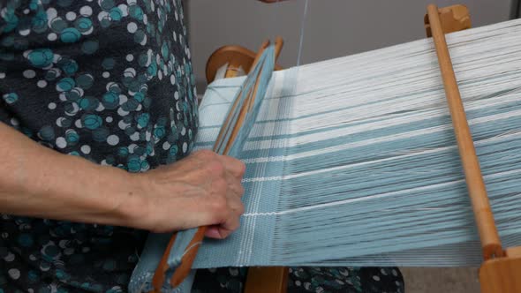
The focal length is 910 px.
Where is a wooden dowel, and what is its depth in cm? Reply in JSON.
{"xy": [464, 144], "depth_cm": 108.6}
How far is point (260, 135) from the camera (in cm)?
138.6
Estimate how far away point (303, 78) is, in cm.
155.7
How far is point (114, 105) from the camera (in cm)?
110.6
